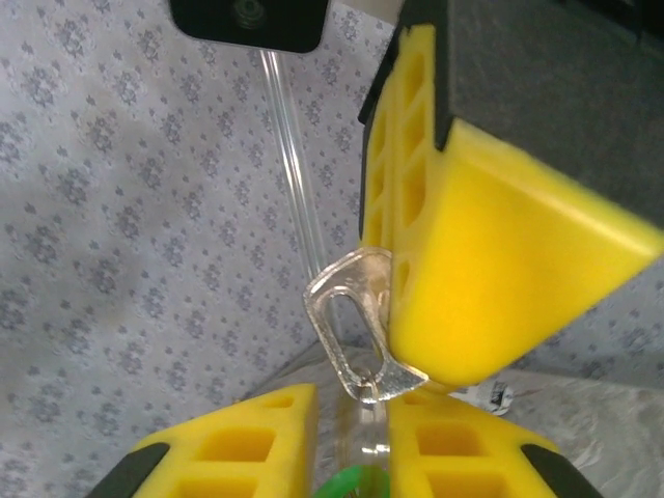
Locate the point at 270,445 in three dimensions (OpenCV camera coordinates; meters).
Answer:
(-0.012, 0.035, 0.073)

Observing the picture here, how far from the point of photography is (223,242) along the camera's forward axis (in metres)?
0.75

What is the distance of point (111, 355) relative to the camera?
583 millimetres

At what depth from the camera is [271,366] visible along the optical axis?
836 millimetres

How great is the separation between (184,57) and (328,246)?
0.46 m

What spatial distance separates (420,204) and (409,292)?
0.02 metres

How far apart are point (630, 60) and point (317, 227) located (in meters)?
0.85

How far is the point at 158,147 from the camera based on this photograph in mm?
650

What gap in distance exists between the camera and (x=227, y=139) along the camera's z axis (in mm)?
761

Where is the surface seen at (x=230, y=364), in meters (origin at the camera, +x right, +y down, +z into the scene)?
(-0.197, 0.213, 0.754)

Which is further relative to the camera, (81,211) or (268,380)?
(268,380)

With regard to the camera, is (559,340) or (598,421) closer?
(598,421)

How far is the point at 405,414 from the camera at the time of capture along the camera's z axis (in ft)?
0.24

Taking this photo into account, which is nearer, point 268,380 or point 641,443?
point 641,443

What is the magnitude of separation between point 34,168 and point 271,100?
467mm

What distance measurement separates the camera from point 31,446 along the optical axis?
50.2 cm

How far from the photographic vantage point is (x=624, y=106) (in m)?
0.06
